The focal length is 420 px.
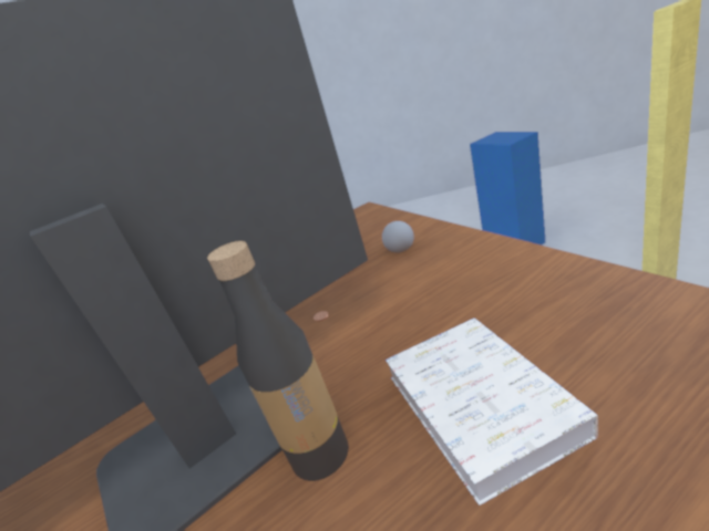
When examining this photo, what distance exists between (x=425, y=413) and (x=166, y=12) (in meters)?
0.42

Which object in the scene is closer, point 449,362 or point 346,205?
point 449,362

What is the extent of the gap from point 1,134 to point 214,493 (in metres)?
0.35

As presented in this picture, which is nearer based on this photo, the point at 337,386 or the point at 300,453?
the point at 300,453

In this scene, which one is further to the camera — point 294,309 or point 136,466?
point 294,309

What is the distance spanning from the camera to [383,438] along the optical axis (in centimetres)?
40.9

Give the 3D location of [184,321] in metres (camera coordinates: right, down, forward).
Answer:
(-0.172, 0.056, 0.420)

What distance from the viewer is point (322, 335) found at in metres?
0.59

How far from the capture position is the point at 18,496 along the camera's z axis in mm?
475

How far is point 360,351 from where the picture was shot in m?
0.54

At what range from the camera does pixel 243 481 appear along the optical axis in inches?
15.98

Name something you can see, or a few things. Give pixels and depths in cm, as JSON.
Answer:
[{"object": "book", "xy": [490, 408], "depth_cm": 37.2}, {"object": "bottle", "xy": [280, 370], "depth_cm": 33.0}, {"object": "ball", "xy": [398, 237], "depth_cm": 71.8}]

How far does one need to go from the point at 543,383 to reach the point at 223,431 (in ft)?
1.07

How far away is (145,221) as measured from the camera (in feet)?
1.24

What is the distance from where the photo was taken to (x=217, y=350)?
0.45 meters

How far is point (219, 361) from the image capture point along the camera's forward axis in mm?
604

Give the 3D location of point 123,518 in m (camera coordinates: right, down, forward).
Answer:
(-0.220, 0.242, 0.397)

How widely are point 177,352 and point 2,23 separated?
286mm
